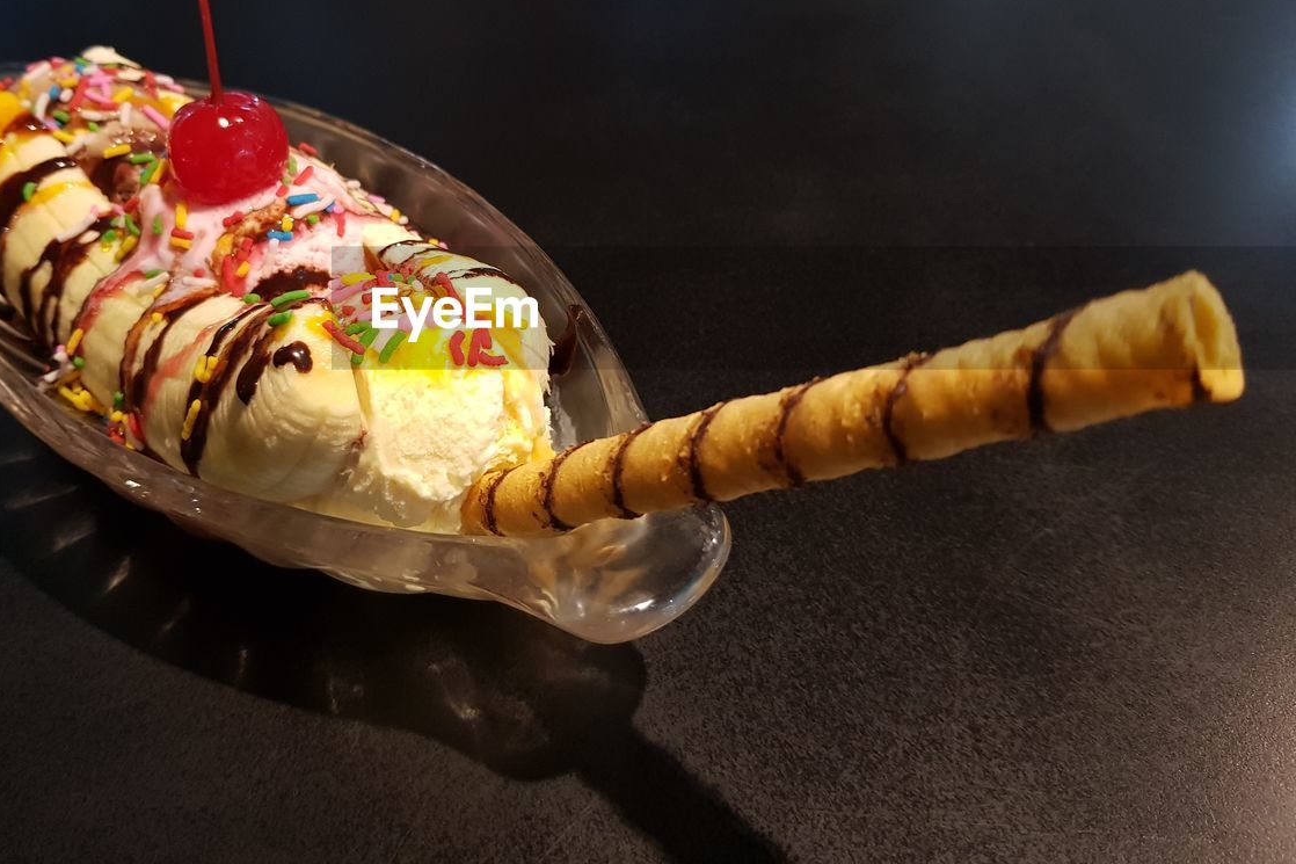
**The rolled wafer cookie or the surface at (963, 213): which one is nearer the camera?**
The rolled wafer cookie.

**Report the depth value at the oval glass boat bowl. [inches] Roughly is fine.**
About 10 inches.

**What depth does the camera see the maraschino cherry @ (221, 120) at, in inches? Roughly is fine.**
About 12 inches.

